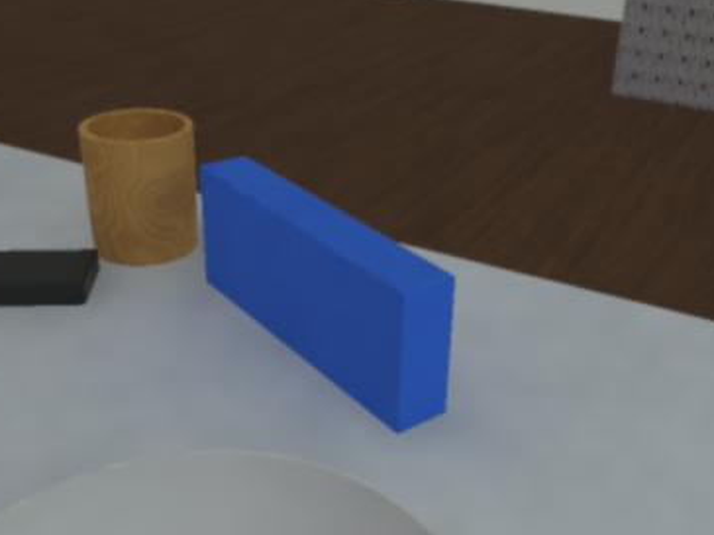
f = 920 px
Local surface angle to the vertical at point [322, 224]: 90 degrees
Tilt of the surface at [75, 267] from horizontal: 1 degree
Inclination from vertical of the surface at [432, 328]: 0 degrees
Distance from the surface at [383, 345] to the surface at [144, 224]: 15 centimeters
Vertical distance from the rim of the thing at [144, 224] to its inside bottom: 5 centimeters
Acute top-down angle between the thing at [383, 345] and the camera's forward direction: 37 degrees
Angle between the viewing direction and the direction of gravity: 63 degrees
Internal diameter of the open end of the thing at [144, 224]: 4 centimeters
